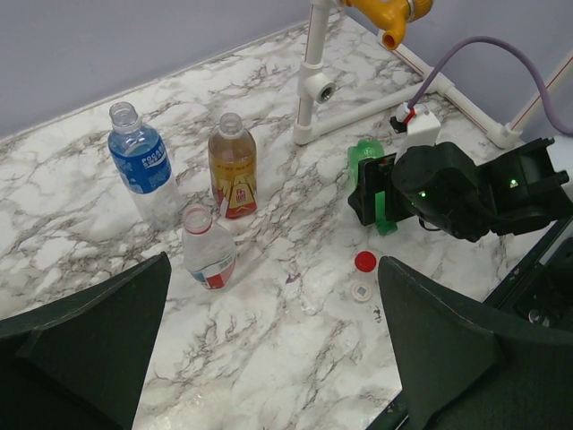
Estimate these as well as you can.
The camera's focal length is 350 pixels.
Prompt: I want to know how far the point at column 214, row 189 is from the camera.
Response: 52.1 cm

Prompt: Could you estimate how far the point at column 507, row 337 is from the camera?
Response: 6.5 cm

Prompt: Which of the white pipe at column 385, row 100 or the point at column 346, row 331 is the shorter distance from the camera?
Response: the point at column 346, row 331

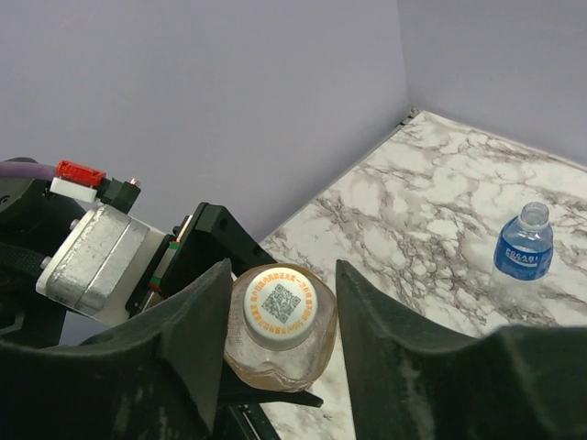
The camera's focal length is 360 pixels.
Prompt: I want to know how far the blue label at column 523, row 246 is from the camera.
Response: 43.2 cm

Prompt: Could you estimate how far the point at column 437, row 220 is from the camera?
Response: 68.9 cm

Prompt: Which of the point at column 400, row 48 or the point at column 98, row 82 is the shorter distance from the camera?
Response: the point at column 98, row 82

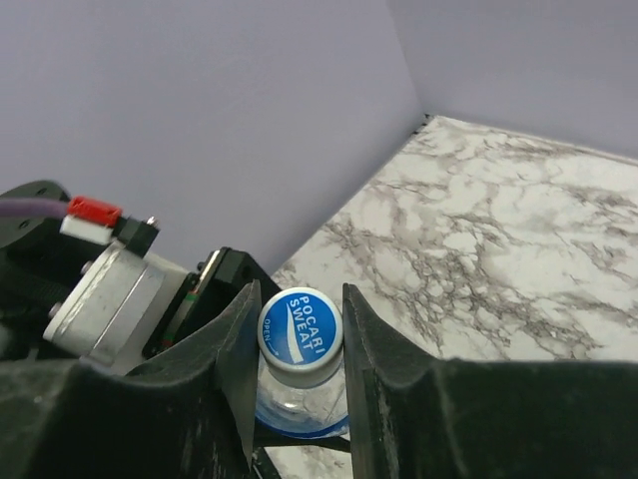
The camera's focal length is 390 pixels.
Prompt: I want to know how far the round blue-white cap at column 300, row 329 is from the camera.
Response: 12.7 cm

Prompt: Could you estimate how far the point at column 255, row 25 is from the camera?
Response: 62.1 cm

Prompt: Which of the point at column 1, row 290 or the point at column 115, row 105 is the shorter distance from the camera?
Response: the point at column 1, row 290

